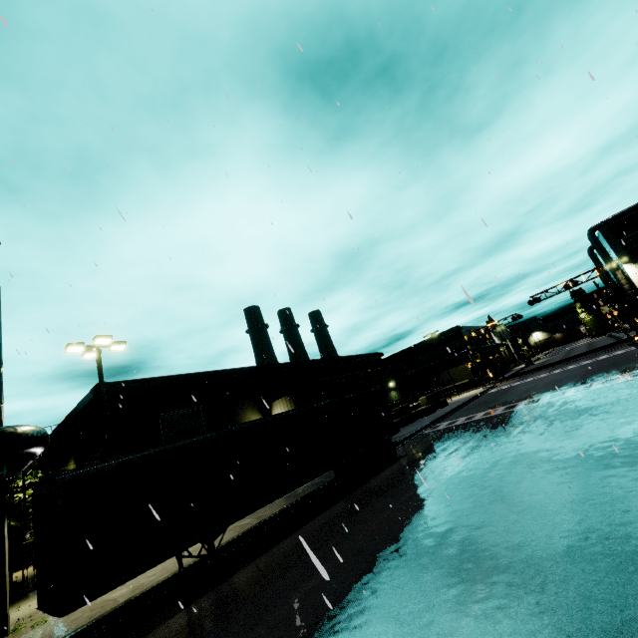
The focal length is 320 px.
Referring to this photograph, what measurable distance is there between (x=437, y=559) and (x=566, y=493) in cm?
337

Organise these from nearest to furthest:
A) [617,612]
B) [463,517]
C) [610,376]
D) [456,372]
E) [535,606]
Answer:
[617,612], [535,606], [463,517], [610,376], [456,372]

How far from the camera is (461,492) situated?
9320 millimetres

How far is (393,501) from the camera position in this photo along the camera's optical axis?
1066cm

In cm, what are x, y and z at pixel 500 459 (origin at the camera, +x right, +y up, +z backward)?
(638, -491, -1118)

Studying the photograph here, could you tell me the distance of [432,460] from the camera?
14609 mm

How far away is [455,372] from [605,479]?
49.0 meters

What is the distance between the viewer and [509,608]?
14.5 feet

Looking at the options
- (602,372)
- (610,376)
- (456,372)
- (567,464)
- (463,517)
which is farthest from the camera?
(456,372)

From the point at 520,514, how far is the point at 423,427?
19551 mm

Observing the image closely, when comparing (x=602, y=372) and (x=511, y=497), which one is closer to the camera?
(x=511, y=497)

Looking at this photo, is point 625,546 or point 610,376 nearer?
point 625,546

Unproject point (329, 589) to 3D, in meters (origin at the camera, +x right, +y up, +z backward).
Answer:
(0.22, -5.57, -6.57)

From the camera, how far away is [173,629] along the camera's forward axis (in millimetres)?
7211

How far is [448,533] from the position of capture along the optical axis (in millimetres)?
7148

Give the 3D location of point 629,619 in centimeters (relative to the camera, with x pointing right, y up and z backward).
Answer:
(354, -343, -364)

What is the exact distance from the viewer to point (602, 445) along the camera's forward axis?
9.15m

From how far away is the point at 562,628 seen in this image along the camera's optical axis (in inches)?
151

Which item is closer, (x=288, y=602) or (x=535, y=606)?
(x=535, y=606)

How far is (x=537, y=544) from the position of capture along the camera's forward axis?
5.61m

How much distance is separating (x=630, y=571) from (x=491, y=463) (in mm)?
7192

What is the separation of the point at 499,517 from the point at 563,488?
1.73 metres

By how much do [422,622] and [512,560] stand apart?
1.93 meters
